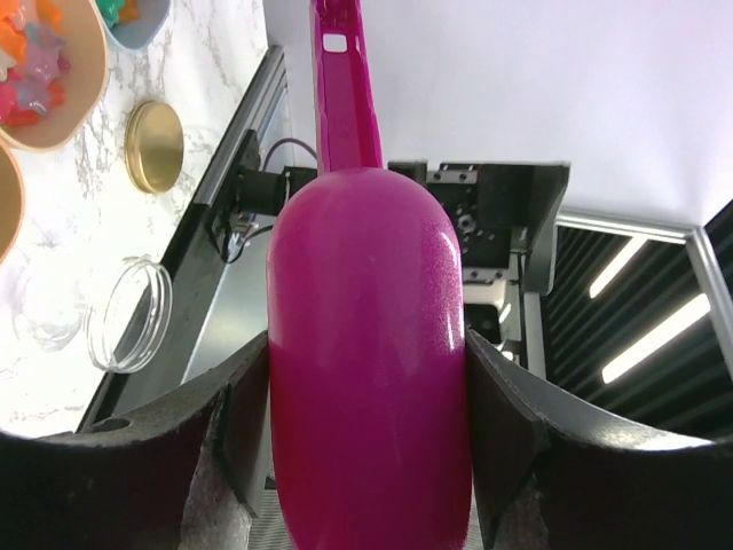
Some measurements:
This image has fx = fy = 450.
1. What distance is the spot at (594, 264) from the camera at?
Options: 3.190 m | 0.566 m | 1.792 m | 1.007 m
3.190 m
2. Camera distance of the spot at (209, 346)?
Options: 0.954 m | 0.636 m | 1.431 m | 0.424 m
0.636 m
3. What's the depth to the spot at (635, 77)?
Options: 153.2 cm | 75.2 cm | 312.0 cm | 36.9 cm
75.2 cm
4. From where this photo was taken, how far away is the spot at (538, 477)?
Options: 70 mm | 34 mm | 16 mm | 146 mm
70 mm
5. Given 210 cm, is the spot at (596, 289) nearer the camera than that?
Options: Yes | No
No
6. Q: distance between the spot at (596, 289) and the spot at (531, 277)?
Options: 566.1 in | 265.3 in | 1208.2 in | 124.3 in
124.3 in
